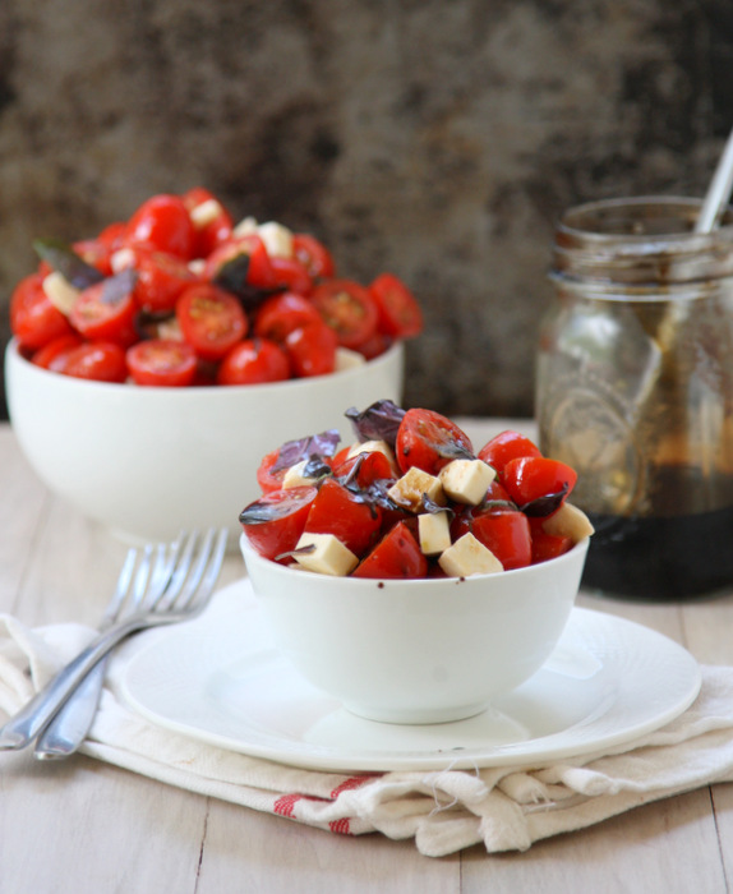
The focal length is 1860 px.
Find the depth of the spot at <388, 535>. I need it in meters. 0.556 metres
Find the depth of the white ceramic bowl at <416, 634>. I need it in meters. 0.560 metres
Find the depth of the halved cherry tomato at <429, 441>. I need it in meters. 0.586 metres
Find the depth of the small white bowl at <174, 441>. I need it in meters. 0.785 metres
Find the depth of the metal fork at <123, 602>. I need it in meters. 0.706 metres
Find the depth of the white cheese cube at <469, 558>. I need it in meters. 0.556 metres
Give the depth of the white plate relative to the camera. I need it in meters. 0.579 metres
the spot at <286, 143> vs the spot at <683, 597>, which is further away the spot at <286, 143>
